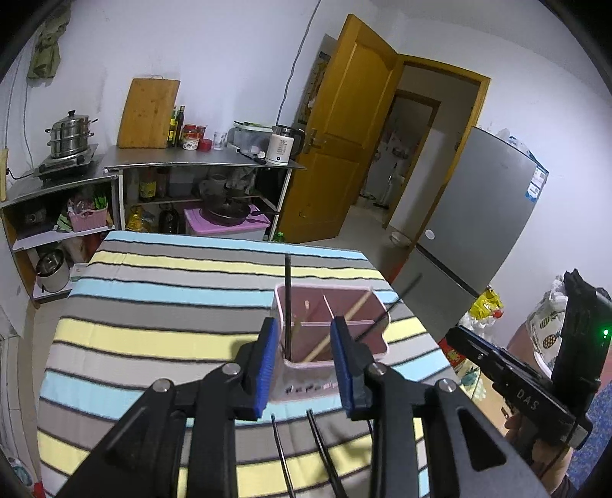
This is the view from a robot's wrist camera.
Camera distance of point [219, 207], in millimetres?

1360 mm, roughly.

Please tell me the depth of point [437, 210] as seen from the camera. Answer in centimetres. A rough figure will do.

Close to 110 cm.

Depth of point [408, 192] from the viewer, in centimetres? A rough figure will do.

The depth is 284 cm.

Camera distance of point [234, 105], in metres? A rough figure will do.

Somewhere near 1.28 m.

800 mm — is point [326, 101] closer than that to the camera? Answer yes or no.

No

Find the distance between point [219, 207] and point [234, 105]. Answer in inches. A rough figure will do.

~29 in

